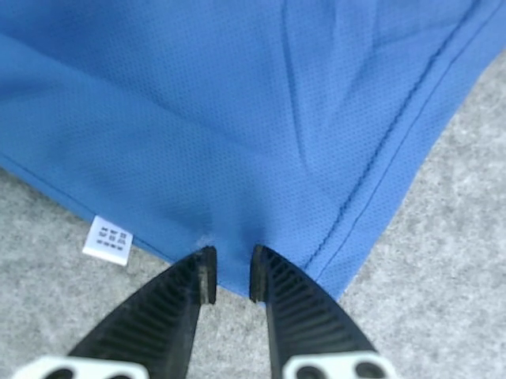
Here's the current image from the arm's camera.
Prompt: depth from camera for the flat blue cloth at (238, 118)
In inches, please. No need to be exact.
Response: 6 inches

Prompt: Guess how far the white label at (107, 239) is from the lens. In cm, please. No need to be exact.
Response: 15 centimeters

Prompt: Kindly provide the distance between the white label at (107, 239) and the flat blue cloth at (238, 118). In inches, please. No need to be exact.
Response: 3 inches

